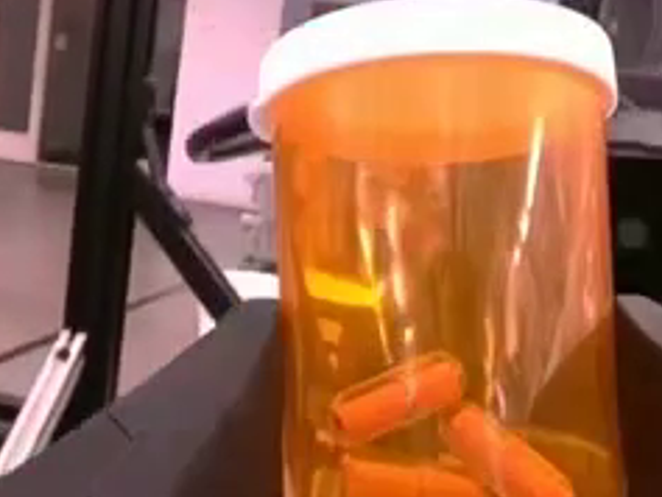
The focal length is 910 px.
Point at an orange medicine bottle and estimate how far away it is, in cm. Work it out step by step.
Location: (434, 107)
Edges: (284, 337), (611, 326)
Span in pixels = sqrt((611 - 284)**2 + (337 - 326)**2) = 327 px
Real span ~ 3.3 cm
Distance = focal length * real span / span in pixels = 910 * 3.3 / 327 = 9.2 cm
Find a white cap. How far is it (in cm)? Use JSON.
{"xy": [451, 20], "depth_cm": 9.2}
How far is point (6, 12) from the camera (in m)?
5.207
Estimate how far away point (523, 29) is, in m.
0.092
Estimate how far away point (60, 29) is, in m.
5.194
